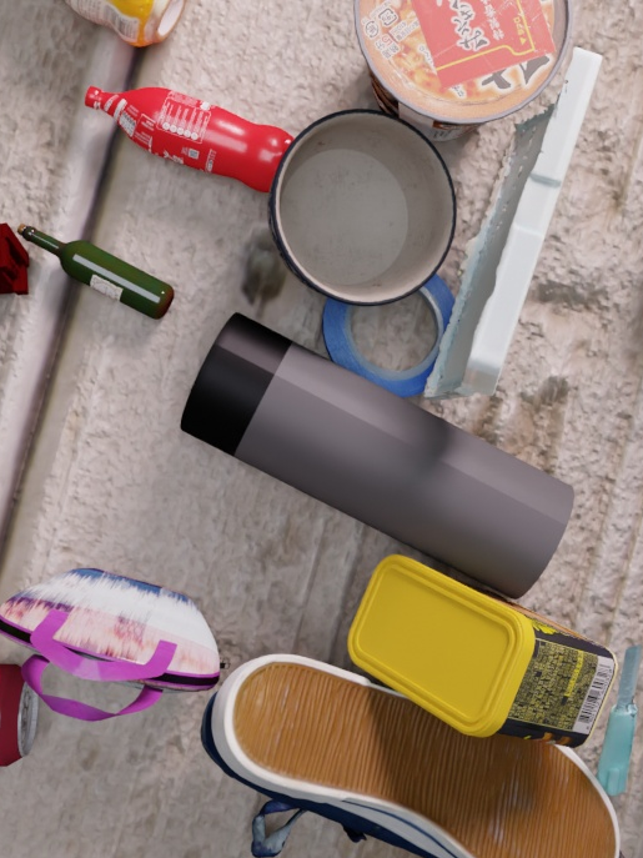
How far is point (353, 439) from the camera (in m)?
0.68
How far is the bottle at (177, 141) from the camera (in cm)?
72.9
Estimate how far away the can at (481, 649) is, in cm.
69.8
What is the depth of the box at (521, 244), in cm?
68.8
